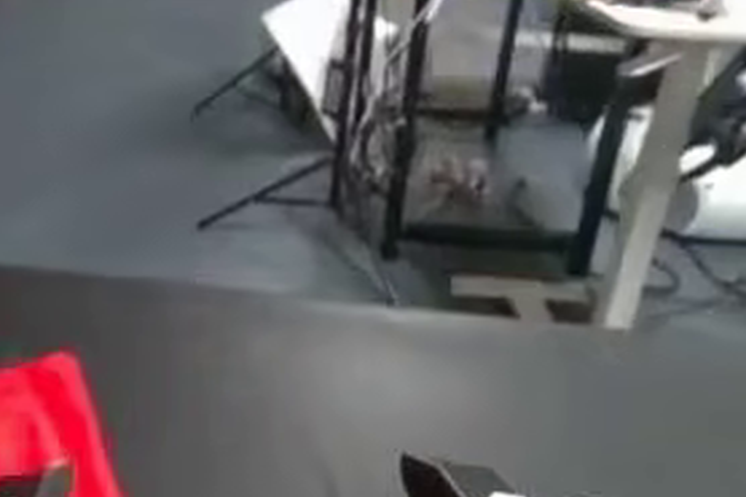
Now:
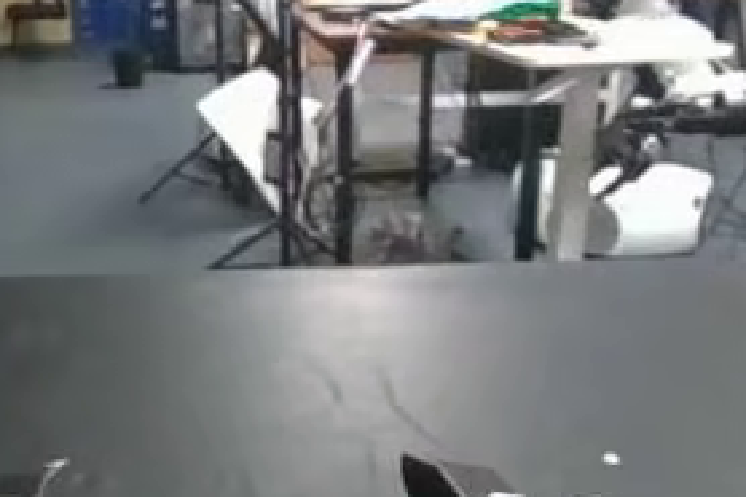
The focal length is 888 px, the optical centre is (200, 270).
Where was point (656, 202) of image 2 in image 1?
[745, 184]
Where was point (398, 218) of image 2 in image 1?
[460, 164]
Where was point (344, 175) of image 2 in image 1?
[408, 114]
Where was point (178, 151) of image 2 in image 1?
[240, 61]
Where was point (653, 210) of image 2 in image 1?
[740, 192]
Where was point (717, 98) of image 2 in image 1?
out of view
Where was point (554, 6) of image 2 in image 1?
out of view
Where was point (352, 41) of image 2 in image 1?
out of view
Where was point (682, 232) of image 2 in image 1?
out of view
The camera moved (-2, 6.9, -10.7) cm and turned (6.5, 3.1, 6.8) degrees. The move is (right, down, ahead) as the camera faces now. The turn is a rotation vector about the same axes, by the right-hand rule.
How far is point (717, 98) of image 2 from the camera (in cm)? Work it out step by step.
Same point in image 1: out of view, so can't triangulate
Depth by eye: about 134.9 cm
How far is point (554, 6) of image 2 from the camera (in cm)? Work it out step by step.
Same point in image 1: out of view, so can't triangulate
Depth by eye: about 171.0 cm
